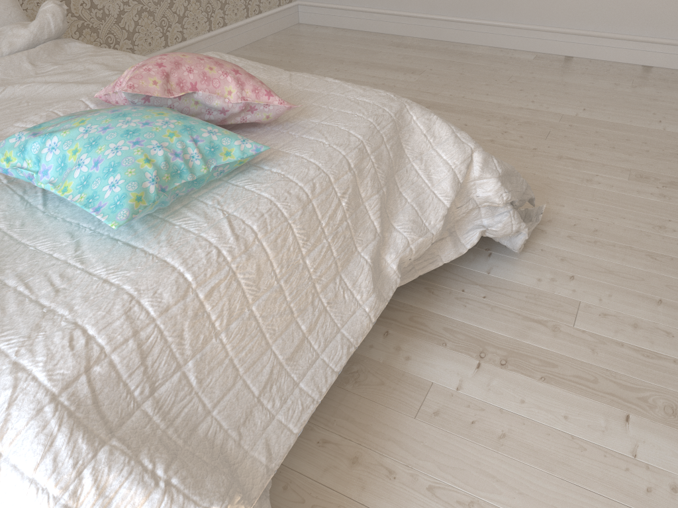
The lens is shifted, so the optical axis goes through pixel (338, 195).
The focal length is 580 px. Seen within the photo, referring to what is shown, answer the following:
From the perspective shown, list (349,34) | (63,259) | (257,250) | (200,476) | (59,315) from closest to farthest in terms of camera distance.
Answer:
1. (200,476)
2. (59,315)
3. (63,259)
4. (257,250)
5. (349,34)

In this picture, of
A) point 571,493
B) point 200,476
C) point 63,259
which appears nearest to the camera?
point 200,476

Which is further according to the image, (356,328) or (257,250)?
(356,328)

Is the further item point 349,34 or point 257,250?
point 349,34

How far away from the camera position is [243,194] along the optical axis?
3.54ft

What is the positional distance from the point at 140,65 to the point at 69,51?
0.88m

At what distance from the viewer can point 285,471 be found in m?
1.14

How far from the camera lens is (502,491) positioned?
1101 millimetres

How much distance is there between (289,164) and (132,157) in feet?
1.07

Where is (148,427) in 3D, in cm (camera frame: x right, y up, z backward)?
(-25, -31, -77)

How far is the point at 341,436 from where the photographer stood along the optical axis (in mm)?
1212

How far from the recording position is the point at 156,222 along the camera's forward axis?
99 centimetres

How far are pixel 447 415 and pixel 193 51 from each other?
8.82ft

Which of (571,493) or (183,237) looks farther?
(571,493)

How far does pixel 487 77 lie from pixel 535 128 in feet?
2.30

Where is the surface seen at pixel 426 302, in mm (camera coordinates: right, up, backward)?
(234, -289, -1569)

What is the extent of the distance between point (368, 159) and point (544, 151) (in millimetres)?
1303

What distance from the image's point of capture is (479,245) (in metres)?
1.80

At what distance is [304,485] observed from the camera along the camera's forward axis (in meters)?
1.12

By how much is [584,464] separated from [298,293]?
661 millimetres

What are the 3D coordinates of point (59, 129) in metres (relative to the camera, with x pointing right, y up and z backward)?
(-0.49, 0.12, -1.03)

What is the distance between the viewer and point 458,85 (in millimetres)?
3053

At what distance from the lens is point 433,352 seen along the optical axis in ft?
4.63
